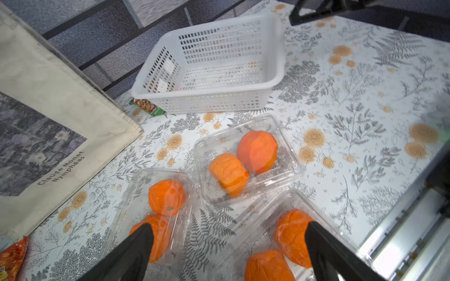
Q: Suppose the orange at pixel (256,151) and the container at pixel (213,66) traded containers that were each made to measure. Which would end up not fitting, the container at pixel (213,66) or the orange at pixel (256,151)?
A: The container
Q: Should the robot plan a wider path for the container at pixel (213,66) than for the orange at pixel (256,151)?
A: Yes
